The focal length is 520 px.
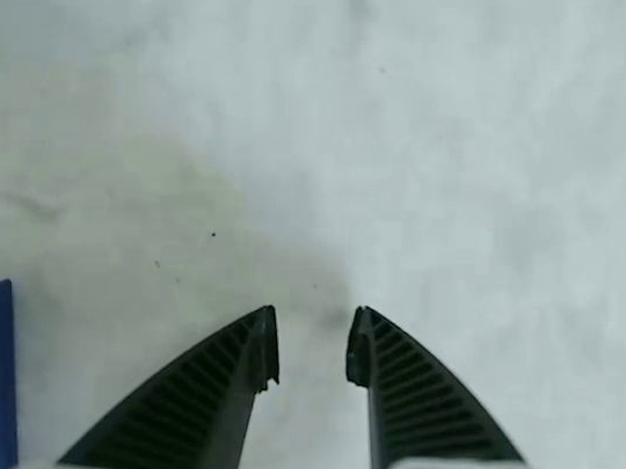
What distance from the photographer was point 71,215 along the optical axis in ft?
0.410

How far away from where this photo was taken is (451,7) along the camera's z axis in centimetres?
11.6

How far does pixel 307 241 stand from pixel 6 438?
0.301ft

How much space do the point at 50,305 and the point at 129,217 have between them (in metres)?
0.031

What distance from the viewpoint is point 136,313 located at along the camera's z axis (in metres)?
0.130

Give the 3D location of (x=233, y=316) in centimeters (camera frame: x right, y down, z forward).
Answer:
(-2.0, 2.1, 12.9)

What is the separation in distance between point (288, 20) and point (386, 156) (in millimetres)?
37

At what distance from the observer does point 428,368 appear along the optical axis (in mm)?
102

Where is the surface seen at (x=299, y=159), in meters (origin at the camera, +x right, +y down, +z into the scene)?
(-0.003, -0.018, 0.122)

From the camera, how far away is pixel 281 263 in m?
0.127

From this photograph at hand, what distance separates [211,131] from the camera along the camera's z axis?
0.121 meters

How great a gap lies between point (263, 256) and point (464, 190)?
50 millimetres

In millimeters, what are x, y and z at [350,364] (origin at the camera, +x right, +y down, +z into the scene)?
(8, 29, 117)

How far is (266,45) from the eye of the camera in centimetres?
11.7

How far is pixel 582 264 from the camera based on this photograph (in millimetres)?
126

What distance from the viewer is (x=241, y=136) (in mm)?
121

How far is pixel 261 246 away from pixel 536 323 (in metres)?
0.070
